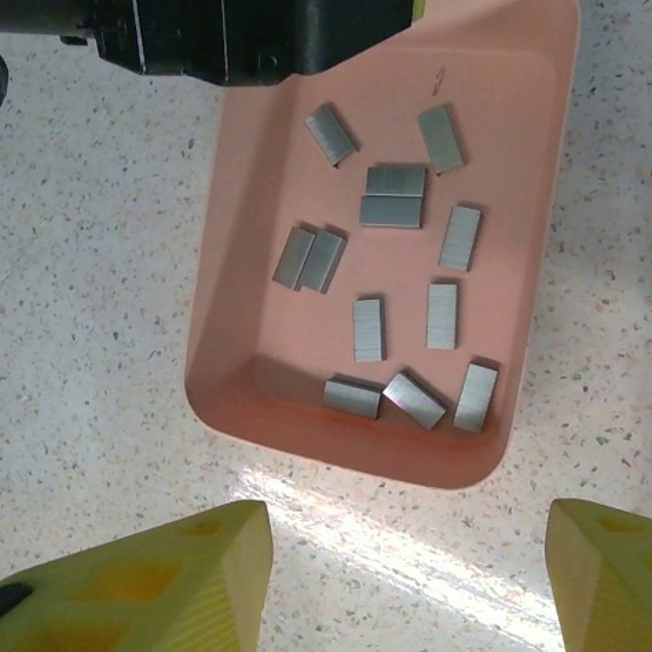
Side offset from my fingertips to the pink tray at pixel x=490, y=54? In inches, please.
1.4 inches to the right
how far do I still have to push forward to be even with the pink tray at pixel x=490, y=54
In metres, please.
approx. 0.182 metres
